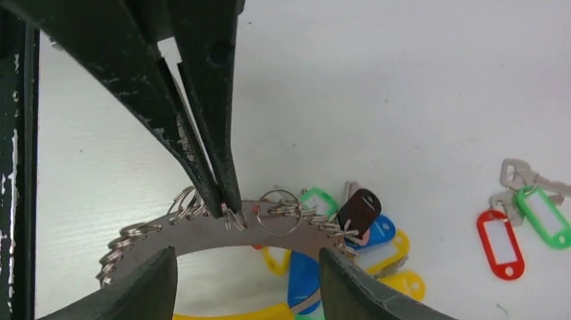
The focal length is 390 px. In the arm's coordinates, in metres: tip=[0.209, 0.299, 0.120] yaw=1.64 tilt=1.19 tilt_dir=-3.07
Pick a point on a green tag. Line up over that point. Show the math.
Green tag: at (541, 211)
Going straight down, the gripper lands at: (250, 287)
Offset right in the picture ≈ 0.202 m
Offset up in the picture ≈ 0.051 m
Picture right, in the arm's axes = (cos(yaw), sin(yaw)) = (cos(1.64), sin(1.64)) = (-0.069, 0.998)
Picture up, in the arm's axes = (-sin(yaw), cos(yaw)) = (-0.998, -0.069)
Move = offset right × picture right + offset up × picture up = 0.202 × (-0.069, 0.998) + 0.051 × (-0.998, -0.069) = (-0.065, 0.198) m
Goal = tip + move = (0.209, 0.299) + (-0.065, 0.198) = (0.144, 0.497) m
Distance to move = √((-0.065)² + 0.198²) = 0.208 m
Lined up already (within 0.02 m)? 0.208 ≥ 0.02, so no
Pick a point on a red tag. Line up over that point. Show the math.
Red tag: at (505, 259)
Going straight down, the gripper lands at: (250, 287)
Offset right in the picture ≈ 0.173 m
Offset up in the picture ≈ 0.018 m
Picture right, in the arm's axes = (cos(yaw), sin(yaw)) = (cos(1.64), sin(1.64)) = (-0.069, 0.998)
Picture up, in the arm's axes = (-sin(yaw), cos(yaw)) = (-0.998, -0.069)
Move = offset right × picture right + offset up × picture up = 0.173 × (-0.069, 0.998) + 0.018 × (-0.998, -0.069) = (-0.030, 0.171) m
Goal = tip + move = (0.209, 0.299) + (-0.030, 0.171) = (0.179, 0.470) m
Distance to move = √((-0.030)² + 0.171²) = 0.174 m
Lined up already (within 0.02 m)? 0.174 ≥ 0.02, so no
